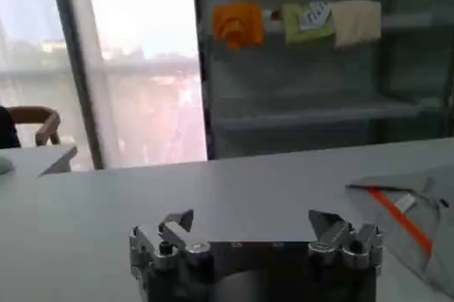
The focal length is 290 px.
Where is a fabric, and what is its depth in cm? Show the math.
Location: (356, 14)
Endpoints: (355, 0), (360, 42)
Size in the image = sqrt((360 - 355)^2 + (42 - 0)^2) = 42 px
Physical size ≈ 15.7 cm
Depth = focal length * physical size / size in the image = 290 * 15.7 / 42 = 108.4 cm
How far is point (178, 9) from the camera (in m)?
1.535
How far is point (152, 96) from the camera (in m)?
1.682
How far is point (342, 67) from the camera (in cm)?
151.4
